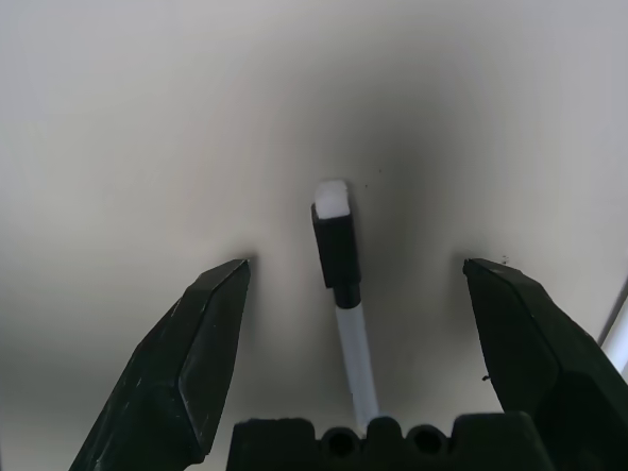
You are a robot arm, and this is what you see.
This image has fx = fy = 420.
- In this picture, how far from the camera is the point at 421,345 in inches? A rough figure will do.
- The z-distance from the camera to the point at 421,345 is 6 inches.
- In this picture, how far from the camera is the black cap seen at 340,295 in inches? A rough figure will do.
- The z-distance from the camera to the black cap seen at 340,295 is 5 inches.
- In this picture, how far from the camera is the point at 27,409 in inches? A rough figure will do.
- The z-distance from the camera to the point at 27,409 is 7 inches.
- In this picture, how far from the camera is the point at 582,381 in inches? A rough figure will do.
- The z-distance from the camera to the point at 582,381 is 3 inches.
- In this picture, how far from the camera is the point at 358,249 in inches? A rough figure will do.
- The z-distance from the camera to the point at 358,249 is 5 inches.
